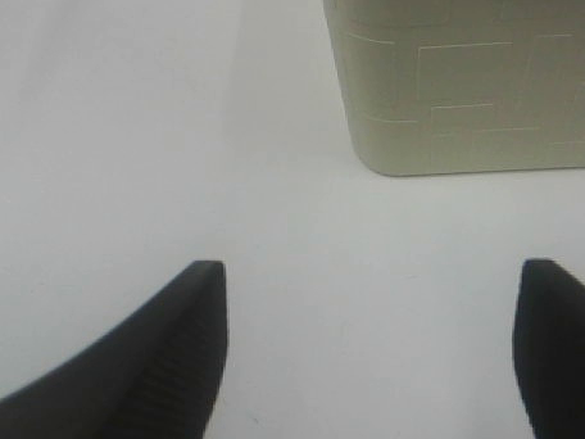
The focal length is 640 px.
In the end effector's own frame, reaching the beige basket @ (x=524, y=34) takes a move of 78 mm to the right, 9 mm up and 204 mm forward.
